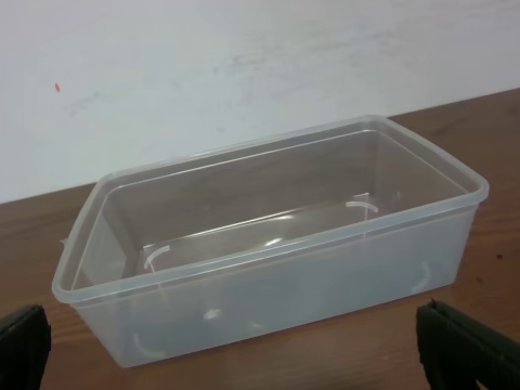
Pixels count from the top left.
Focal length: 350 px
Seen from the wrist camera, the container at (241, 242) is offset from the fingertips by seven millimetres left.
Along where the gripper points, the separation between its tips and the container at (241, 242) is two hundred sixty-eight millimetres.
